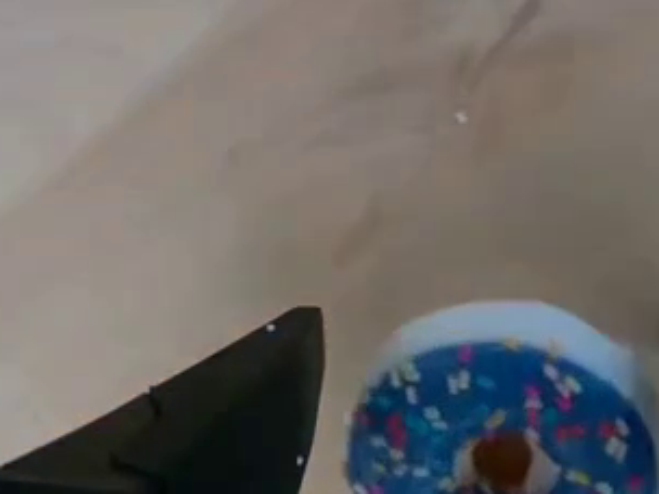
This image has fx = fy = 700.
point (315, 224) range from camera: 11 cm
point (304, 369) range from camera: 10 cm
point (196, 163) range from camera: 11 cm
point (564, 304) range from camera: 10 cm
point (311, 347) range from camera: 10 cm
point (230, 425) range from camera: 7 cm
